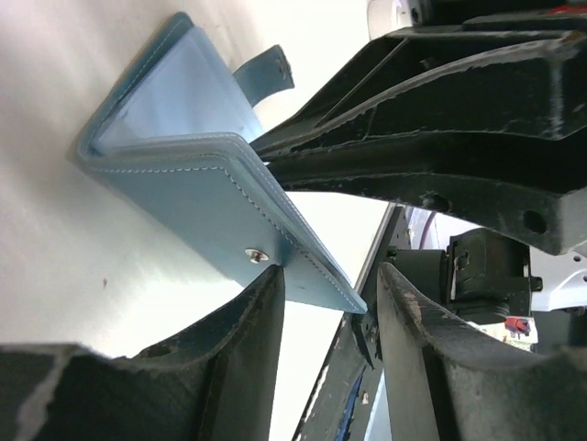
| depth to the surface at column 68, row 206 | 139 mm. |
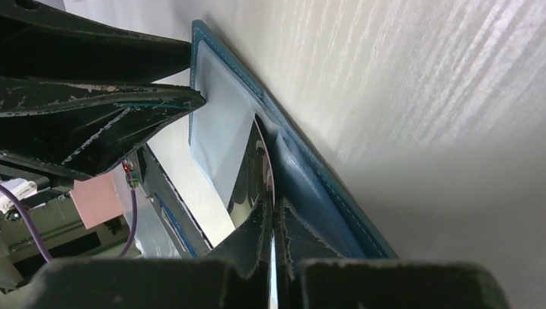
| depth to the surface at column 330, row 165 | 126 mm. |
